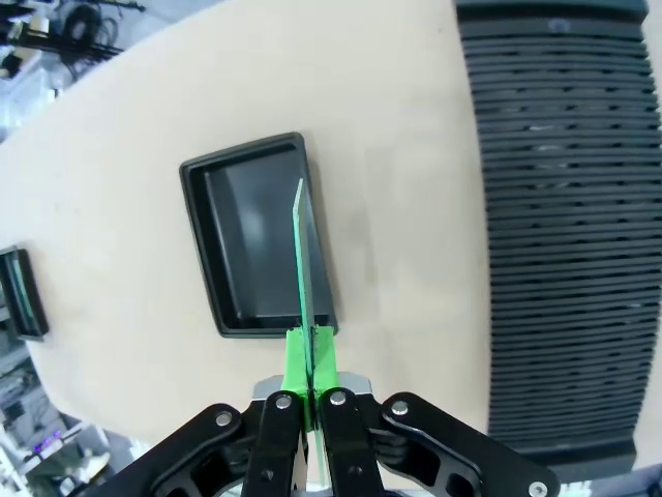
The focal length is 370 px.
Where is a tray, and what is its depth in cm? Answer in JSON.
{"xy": [240, 188], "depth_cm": 36.8}
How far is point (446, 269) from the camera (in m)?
0.329
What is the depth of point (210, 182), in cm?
37.5
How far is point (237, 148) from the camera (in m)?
0.329
